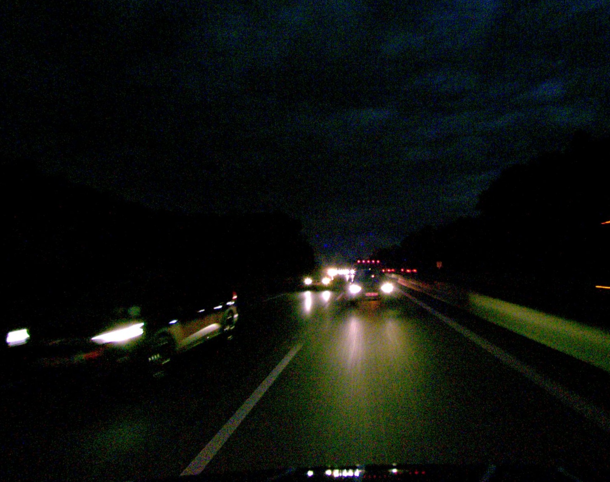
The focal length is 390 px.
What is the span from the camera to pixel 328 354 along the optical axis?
742 centimetres

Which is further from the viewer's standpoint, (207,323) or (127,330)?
(207,323)

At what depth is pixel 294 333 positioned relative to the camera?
9.98m

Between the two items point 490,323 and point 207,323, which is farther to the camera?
point 490,323

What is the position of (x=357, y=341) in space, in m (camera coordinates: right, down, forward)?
(1.19, 2.27, 8.51)

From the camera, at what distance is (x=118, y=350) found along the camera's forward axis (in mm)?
5485

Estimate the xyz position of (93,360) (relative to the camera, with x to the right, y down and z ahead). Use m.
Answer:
(-2.64, 1.52, 5.27)

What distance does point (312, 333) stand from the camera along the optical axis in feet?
32.5

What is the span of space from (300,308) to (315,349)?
337 inches

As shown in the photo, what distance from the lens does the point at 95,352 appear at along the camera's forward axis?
5.22 meters

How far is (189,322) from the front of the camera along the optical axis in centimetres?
676

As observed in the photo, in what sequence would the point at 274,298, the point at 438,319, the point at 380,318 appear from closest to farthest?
1. the point at 438,319
2. the point at 380,318
3. the point at 274,298

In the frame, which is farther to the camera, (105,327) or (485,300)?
(485,300)

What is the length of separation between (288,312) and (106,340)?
32.7 ft

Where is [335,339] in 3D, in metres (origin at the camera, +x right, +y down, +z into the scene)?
(0.74, 2.31, 8.92)

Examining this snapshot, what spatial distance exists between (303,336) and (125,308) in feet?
14.2

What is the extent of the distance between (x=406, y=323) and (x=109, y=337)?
7781 mm

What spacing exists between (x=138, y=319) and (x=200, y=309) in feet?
4.95

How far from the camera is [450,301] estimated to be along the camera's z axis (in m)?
14.7

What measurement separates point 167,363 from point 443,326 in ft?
23.0

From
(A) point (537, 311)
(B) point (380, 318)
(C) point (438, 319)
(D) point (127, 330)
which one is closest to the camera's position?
(D) point (127, 330)

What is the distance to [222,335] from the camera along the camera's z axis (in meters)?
8.15

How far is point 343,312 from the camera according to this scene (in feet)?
46.5
